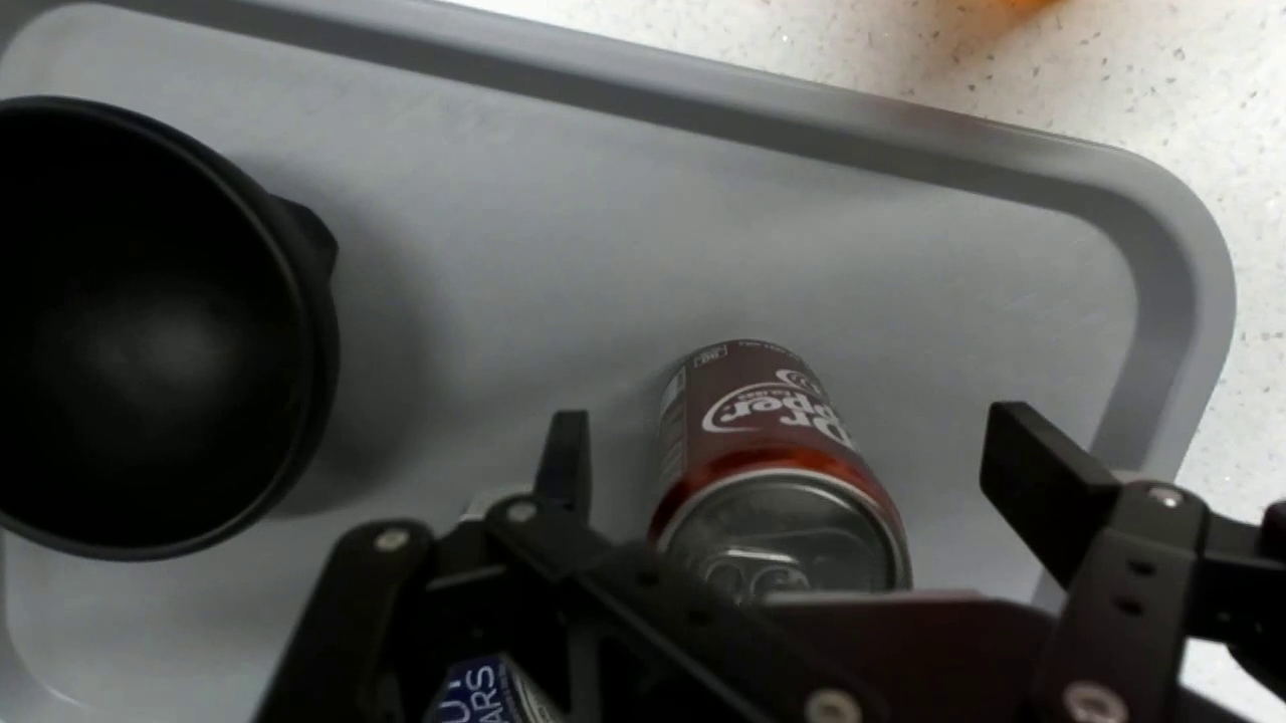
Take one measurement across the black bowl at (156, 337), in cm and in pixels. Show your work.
Actual size ≈ 11.4 cm
Opposite edges: (168, 127), (168, 557)
Apparent size = 557 − 127 = 430 px
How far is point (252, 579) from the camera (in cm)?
27.5
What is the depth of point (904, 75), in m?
0.224
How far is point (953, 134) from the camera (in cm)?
21.2
